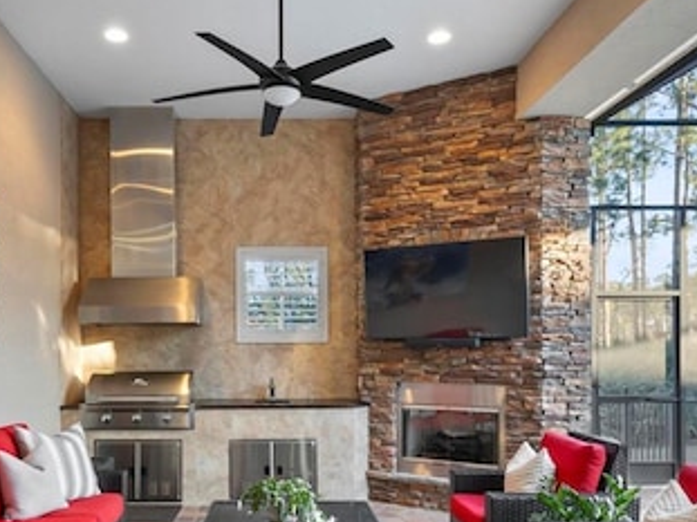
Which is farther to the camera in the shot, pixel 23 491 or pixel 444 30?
pixel 444 30

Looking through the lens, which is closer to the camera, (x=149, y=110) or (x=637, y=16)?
(x=637, y=16)

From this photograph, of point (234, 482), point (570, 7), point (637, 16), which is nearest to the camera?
point (637, 16)

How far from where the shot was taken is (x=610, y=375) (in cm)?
613

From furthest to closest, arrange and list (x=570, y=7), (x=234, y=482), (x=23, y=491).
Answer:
(x=234, y=482) → (x=570, y=7) → (x=23, y=491)

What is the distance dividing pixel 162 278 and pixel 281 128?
5.99 ft

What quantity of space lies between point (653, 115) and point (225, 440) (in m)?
4.58

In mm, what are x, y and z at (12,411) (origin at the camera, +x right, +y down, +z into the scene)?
(-2340, 1044, 4483)

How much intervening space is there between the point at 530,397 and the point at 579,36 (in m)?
2.61

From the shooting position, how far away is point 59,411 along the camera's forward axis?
18.1 ft

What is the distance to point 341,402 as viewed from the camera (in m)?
6.11

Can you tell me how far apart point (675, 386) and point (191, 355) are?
435 centimetres

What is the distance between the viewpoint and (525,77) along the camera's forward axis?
5.54m

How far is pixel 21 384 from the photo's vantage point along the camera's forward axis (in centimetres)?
468

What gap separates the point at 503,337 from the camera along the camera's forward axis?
18.3 feet

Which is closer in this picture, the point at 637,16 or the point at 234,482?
the point at 637,16

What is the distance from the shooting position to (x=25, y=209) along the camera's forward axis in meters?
4.92

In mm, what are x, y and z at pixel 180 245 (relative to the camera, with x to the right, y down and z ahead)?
(-1609, -131, 6434)

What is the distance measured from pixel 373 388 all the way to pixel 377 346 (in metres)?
0.39

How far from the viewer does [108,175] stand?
646 centimetres

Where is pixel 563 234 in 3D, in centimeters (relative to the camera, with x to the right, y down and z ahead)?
(167, -18, 561)

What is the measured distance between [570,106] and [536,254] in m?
1.12

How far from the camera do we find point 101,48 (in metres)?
5.06
